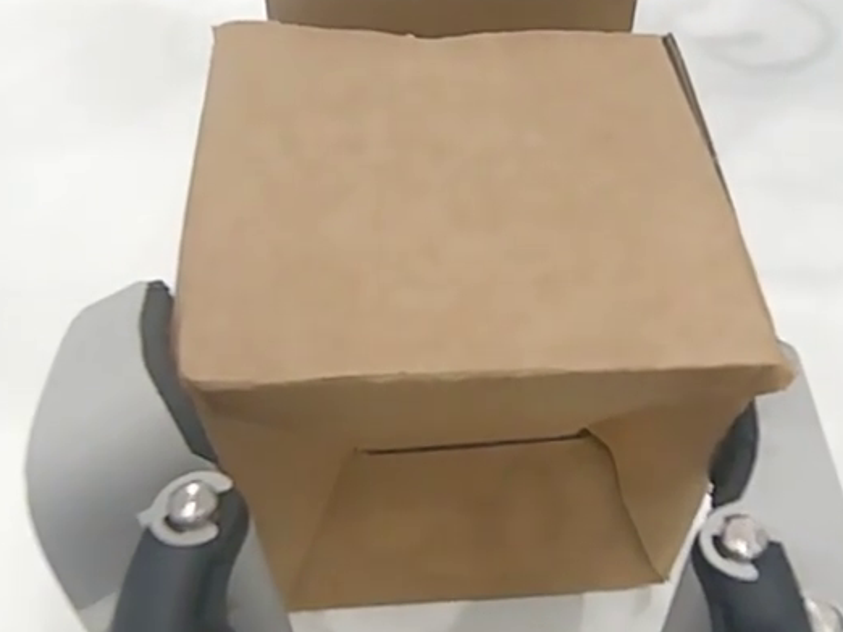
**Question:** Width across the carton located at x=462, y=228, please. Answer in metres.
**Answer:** I'd estimate 0.077 m.

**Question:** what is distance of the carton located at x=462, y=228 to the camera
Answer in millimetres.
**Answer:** Close to 108 mm.

